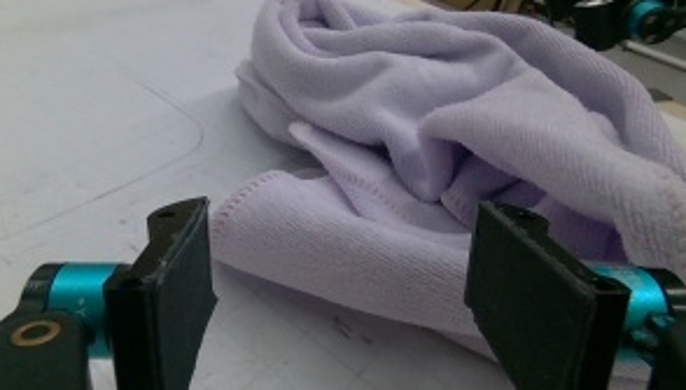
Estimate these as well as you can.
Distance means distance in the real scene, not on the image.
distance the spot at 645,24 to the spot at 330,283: 19.7 centimetres
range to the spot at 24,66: 27.1 centimetres
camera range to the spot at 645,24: 25.1 centimetres
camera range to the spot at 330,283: 17.0 centimetres
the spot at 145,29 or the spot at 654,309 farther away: the spot at 145,29
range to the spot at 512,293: 9.1 centimetres
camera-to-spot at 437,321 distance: 16.6 centimetres
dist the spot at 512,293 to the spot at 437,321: 7.9 centimetres
